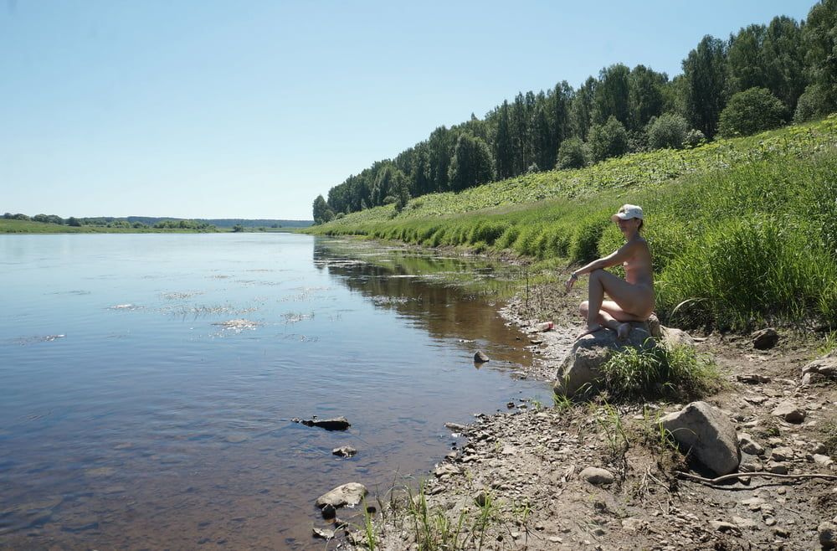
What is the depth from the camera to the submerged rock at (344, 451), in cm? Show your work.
Edges: (331, 451), (357, 451)
Physical size across the view ≈ 31.4 cm
Size in the image = 357 - 331 = 26 px
Focal length ≈ 520 px
Depth = focal length * physical size / size in the image = 520 * 31.4 / 26 = 628.0 cm
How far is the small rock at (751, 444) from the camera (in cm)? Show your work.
Edges: (737, 433), (762, 455)
Physical size across the view ≈ 31.3 cm
Size in the image = sqrt((762 - 737)^2 + (455 - 433)^2) = 33 px
Depth = focal length * physical size / size in the image = 520 * 31.3 / 33 = 493.2 cm
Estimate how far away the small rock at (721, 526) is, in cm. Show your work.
Edges: (709, 523), (737, 528)
Physical size across the view ≈ 22.5 cm
Size in the image = sqrt((737 - 709)^2 + (528 - 523)^2) = 28 px
Depth = focal length * physical size / size in the image = 520 * 22.5 / 28 = 417.9 cm
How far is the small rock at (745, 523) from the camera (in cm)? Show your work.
Edges: (732, 521), (758, 524)
Physical size across the view ≈ 20.3 cm
Size in the image = sqrt((758 - 732)^2 + (524 - 521)^2) = 26 px
Depth = focal length * physical size / size in the image = 520 * 20.3 / 26 = 406.0 cm
